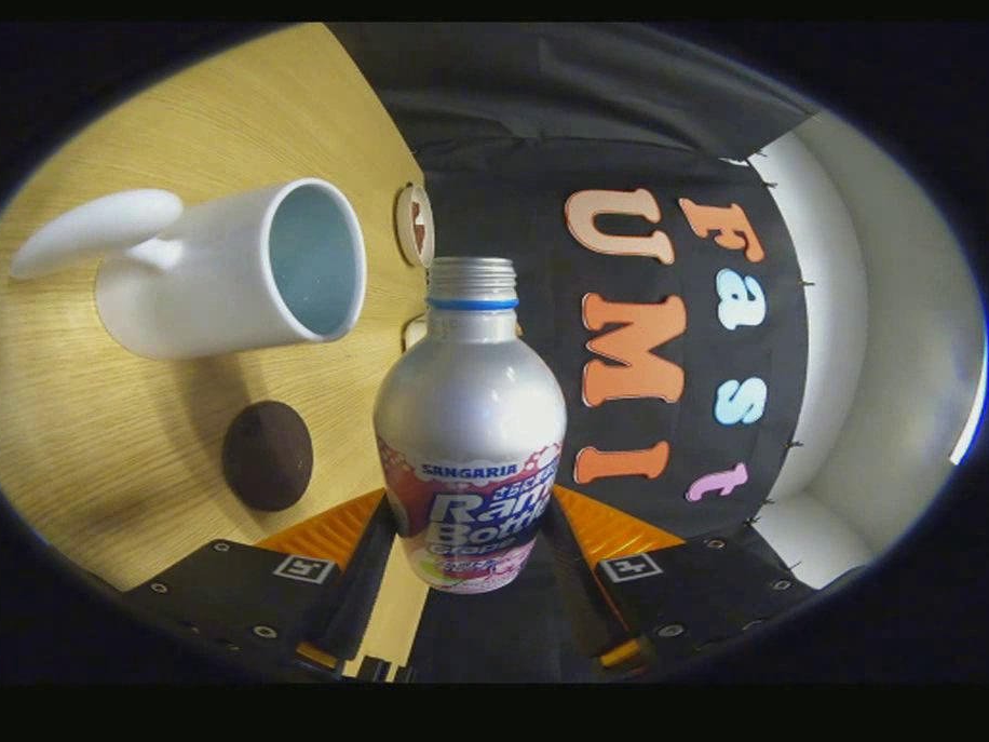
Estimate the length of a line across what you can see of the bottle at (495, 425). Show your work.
Physical size ≈ 6.1 cm
Edges: (375, 425), (565, 425)
Size in pixels = 565 - 375 = 190 px
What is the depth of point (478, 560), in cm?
11.7
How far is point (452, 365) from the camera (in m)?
0.101
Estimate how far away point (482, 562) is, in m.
0.118
